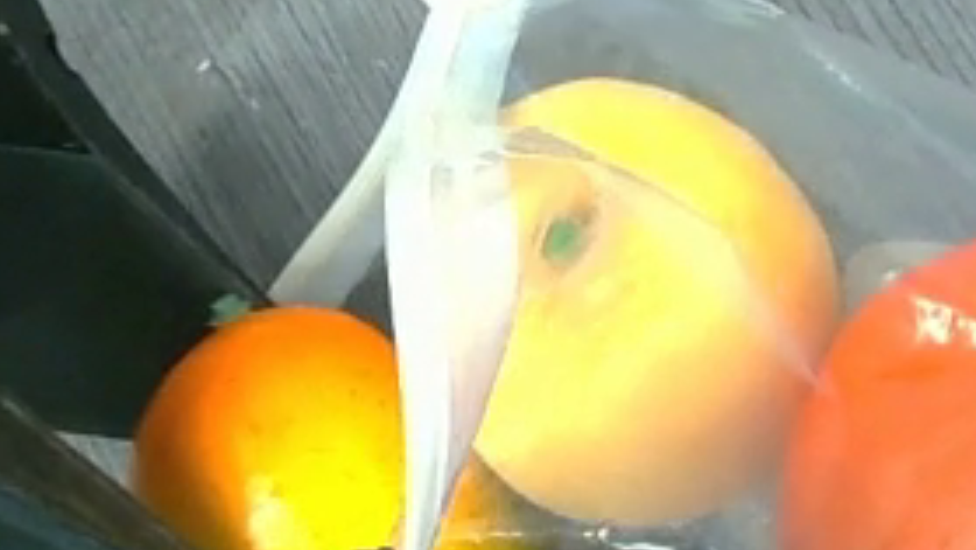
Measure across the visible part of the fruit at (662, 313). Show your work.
Physical size ≈ 6.0 cm
Edge pixels: (642, 522), (683, 101)
Apparent size = √((683 - 642)² + (522 - 101)²) = 423 px
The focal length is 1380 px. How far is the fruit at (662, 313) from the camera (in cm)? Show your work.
Depth = focal length × physical size / apparent size = 1380 × 6.0 / 423 = 19.6 cm
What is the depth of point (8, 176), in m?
0.21
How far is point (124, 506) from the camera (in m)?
0.17
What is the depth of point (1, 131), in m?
0.21
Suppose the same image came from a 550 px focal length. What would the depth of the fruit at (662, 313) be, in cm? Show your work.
Depth = focal length × physical size / apparent size = 550 × 6.0 / 423 = 7.8 cm
